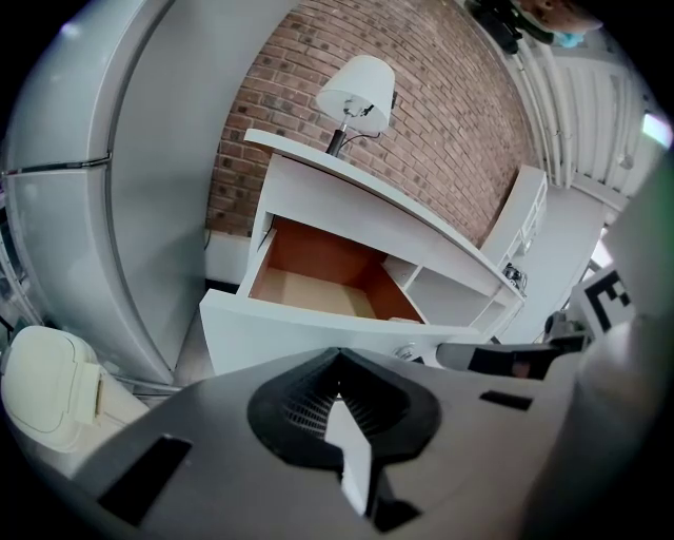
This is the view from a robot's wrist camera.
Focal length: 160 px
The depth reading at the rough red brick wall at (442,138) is 68.9 centimeters.
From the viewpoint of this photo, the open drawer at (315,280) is 39.0 centimeters away.
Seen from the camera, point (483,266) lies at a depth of 39.0 centimeters.
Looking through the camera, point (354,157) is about 66.9 centimeters away.
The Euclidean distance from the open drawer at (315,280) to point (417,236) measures 25.1 centimeters.
